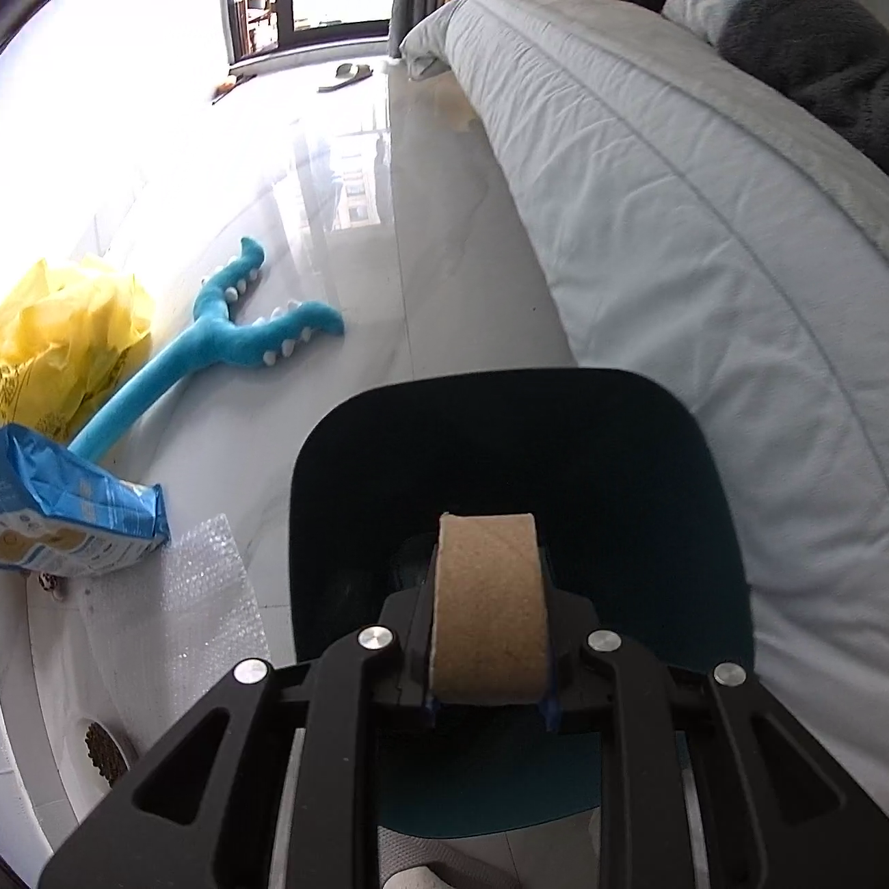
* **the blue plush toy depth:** 46.5 centimetres
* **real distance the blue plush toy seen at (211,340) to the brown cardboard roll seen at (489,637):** 57.3 centimetres
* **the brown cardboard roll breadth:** 2.1 centimetres
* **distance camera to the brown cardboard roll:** 7.2 centimetres
